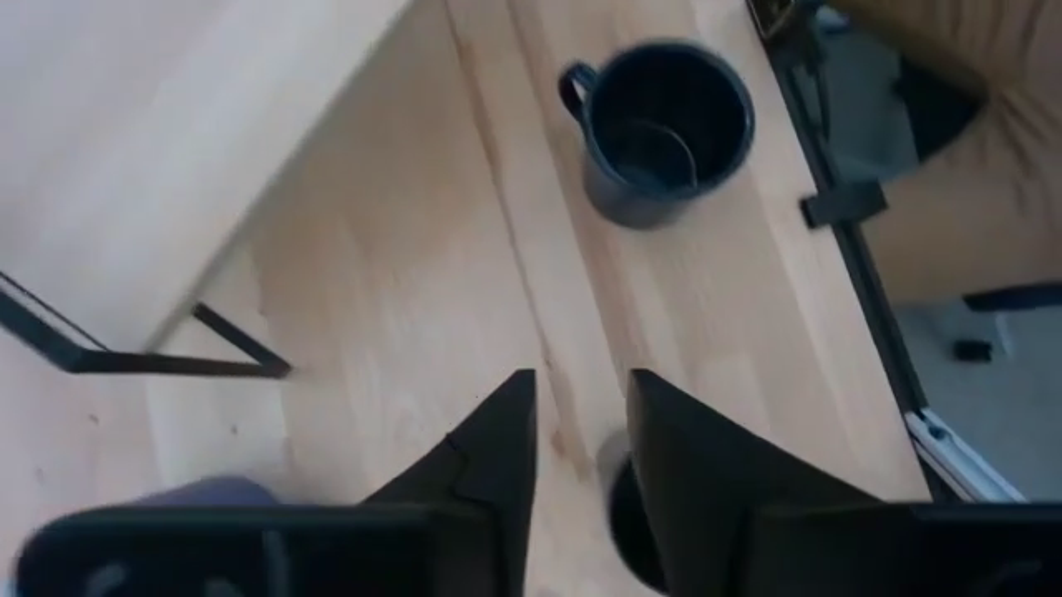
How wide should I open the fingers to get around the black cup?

Close to 10.2 cm.

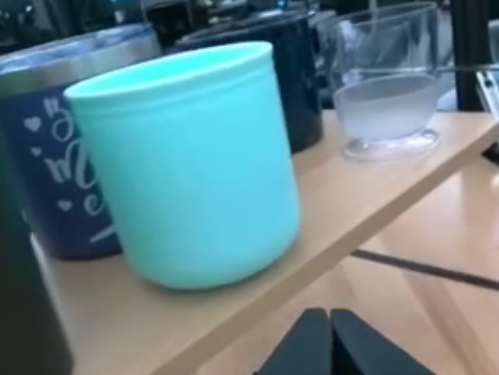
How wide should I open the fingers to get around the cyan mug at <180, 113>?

Close to 7.6 cm.

